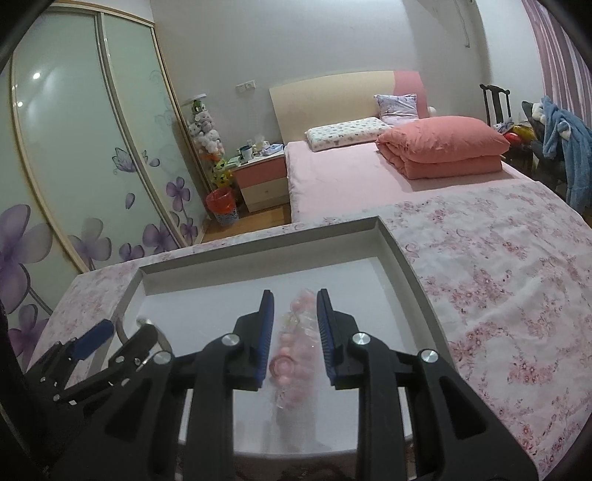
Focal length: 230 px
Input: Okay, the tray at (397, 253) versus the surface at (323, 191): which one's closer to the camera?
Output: The tray at (397, 253).
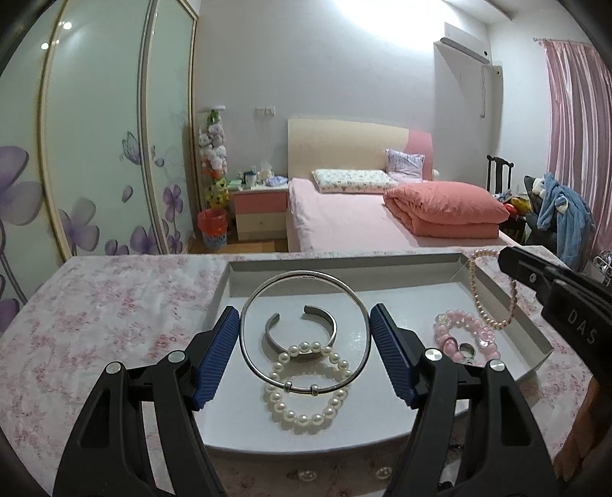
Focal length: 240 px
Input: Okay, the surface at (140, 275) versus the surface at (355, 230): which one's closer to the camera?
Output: The surface at (140, 275).
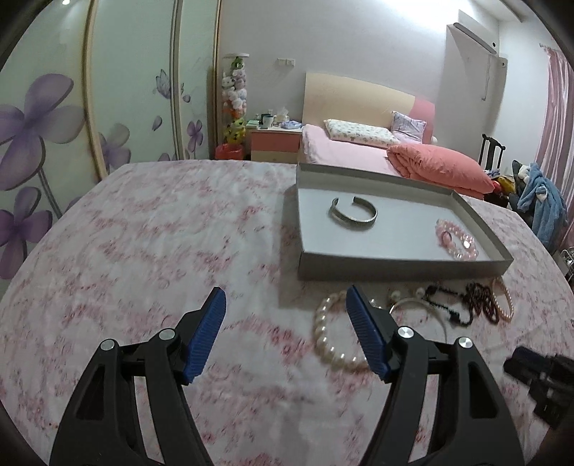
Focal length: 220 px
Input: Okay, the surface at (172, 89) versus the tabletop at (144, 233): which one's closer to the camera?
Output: The tabletop at (144, 233).
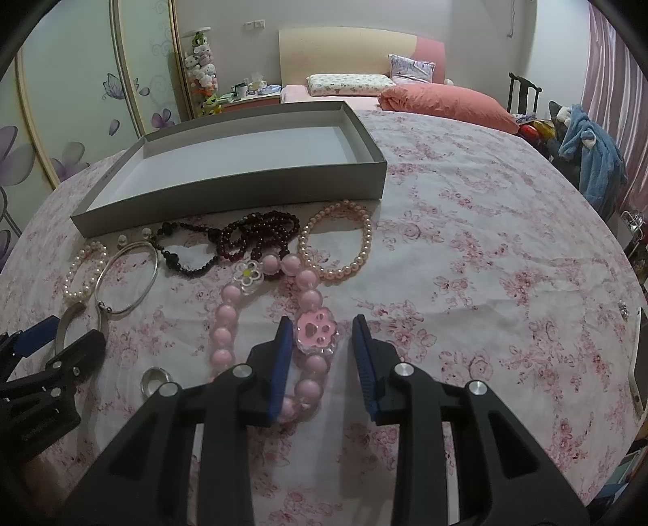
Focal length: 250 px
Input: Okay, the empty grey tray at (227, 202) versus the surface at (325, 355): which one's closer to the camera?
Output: The surface at (325, 355).
